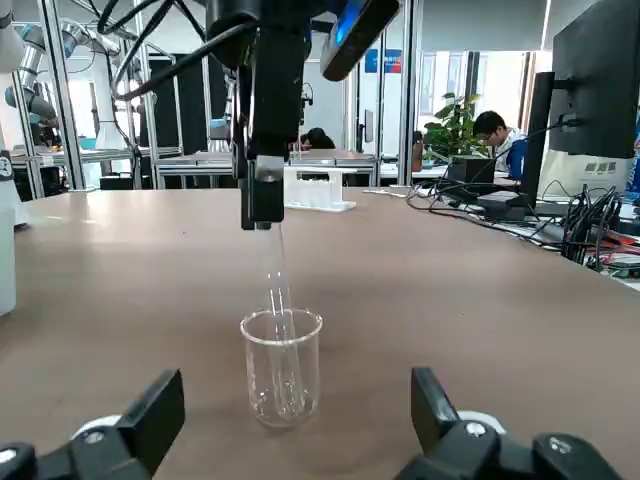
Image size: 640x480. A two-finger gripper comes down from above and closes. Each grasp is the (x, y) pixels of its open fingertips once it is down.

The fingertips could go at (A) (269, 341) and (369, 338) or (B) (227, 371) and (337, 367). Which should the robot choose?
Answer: B

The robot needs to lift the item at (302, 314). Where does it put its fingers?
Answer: [[226, 365], [338, 358]]

